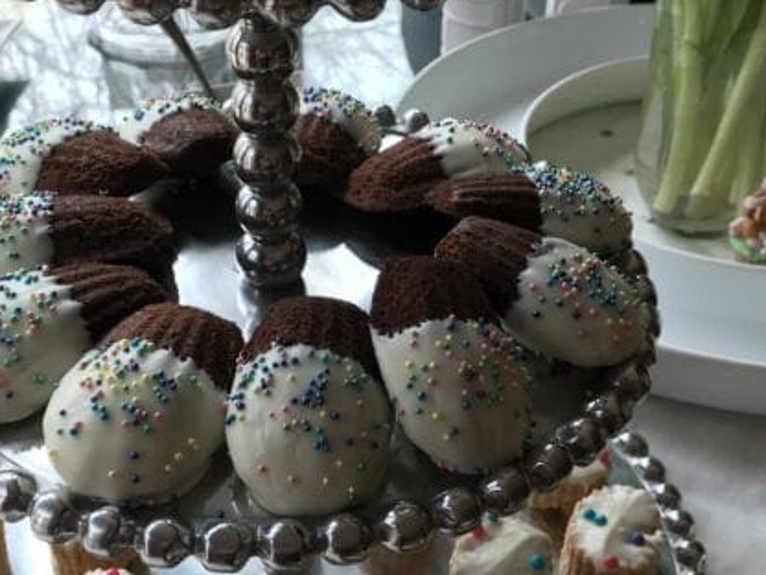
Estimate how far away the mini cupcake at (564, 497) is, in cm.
80.0
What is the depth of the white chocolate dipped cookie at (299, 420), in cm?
53.9
